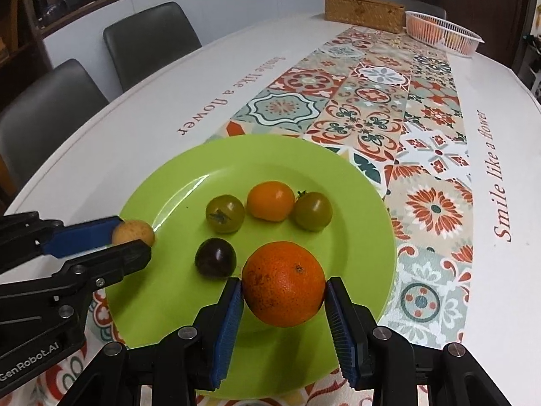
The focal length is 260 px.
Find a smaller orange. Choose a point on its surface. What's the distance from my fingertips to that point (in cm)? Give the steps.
Where the fingertips would meet: pixel (286, 285), depth ≈ 12.9 cm
Smaller orange: pixel (270, 200), depth ≈ 18.4 cm
Forward = object depth - fingertip depth = 18.4 - 12.9 = 5.5 cm
Right of the fingertips ≈ -1.1 cm
Down from the fingertips ≈ -4.6 cm
Straight-line distance = √(forward² + right² + down²) = √(5.5² + (-1.1)² + (-4.6)²) = 7.3 cm
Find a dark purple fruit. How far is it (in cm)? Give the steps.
Pixel: (216, 255)
Edge pixels: (215, 237), (215, 279)
Span in pixels = 279 - 237 = 42 px
Real span ≈ 2.7 cm
Distance from the camera = focal length × real span / span in pixels = 260 × 2.7 / 42 = 16.7 cm
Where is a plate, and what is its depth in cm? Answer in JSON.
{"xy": [159, 299], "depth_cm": 16.1}
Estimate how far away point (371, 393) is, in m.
0.126
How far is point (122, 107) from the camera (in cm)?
36.8
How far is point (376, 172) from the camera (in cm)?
23.5
